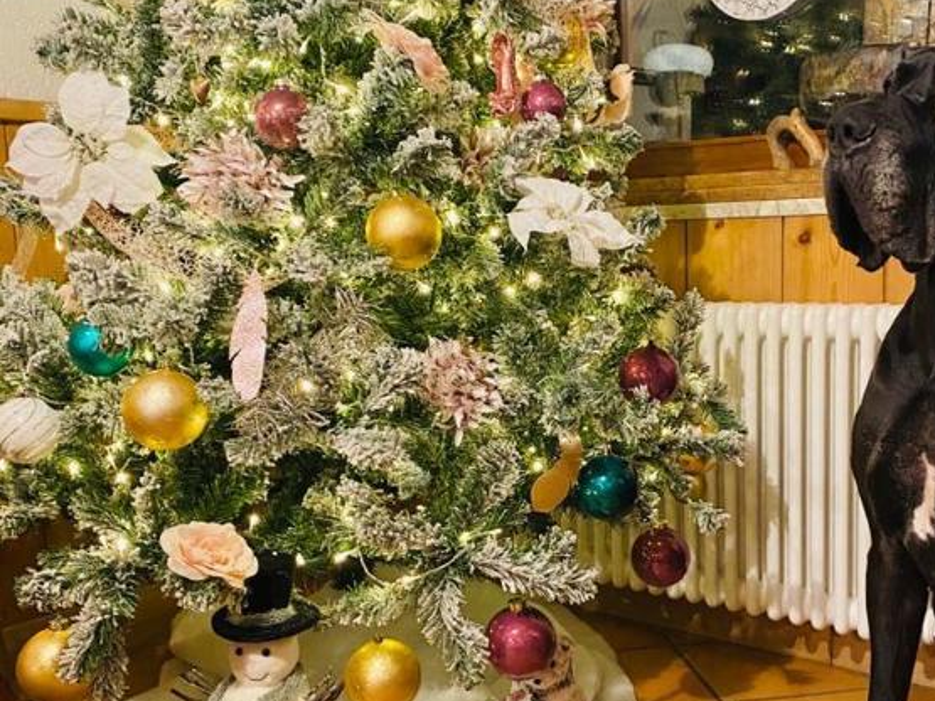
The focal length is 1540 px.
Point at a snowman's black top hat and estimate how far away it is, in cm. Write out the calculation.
Position in the image: (268, 605)
Edges: (233, 639), (295, 563)
Apparent size = √((295 − 233)² + (639 − 563)²) = 98 px
Real size ≈ 11.8 cm
Distance from the camera = focal length × real size / apparent size = 1540 × 11.8 / 98 = 185.4 cm
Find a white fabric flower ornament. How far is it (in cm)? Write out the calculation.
Position in the image: (88, 154)
Edges: (29, 196), (142, 125)
Apparent size = √((142 − 29)² + (196 − 125)²) = 133 px
Real size ≈ 15.1 cm
Distance from the camera = focal length × real size / apparent size = 1540 × 15.1 / 133 = 174.8 cm
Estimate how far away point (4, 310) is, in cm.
180.5
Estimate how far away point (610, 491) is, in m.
1.88
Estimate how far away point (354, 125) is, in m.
1.79
